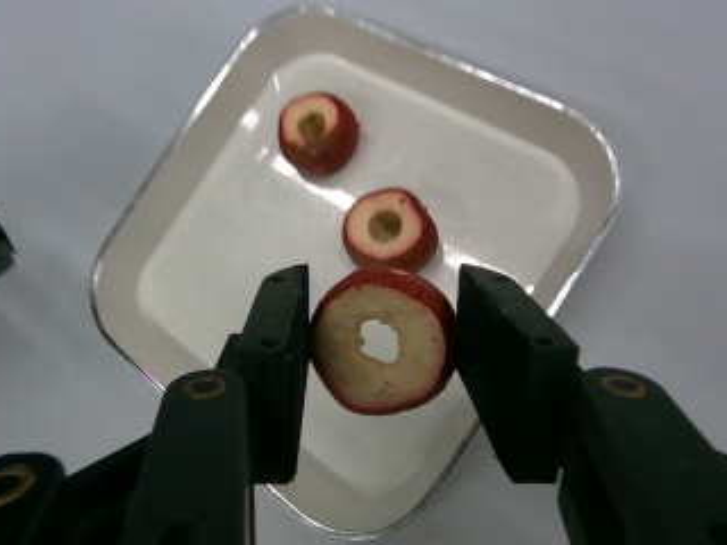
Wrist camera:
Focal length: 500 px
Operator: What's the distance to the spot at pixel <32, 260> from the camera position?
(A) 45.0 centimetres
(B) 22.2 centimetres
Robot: B
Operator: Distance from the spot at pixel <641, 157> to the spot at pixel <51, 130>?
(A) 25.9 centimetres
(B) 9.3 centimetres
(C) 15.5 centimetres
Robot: A
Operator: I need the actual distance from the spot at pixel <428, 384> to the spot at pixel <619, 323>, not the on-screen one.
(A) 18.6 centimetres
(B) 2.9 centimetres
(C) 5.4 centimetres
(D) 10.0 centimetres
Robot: D
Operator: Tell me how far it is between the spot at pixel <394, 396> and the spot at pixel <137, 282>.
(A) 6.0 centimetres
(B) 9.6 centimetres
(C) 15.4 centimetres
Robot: C
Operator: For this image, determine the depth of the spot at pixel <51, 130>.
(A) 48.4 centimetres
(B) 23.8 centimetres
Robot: B
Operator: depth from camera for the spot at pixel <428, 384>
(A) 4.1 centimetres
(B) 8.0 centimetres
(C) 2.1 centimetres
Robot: B
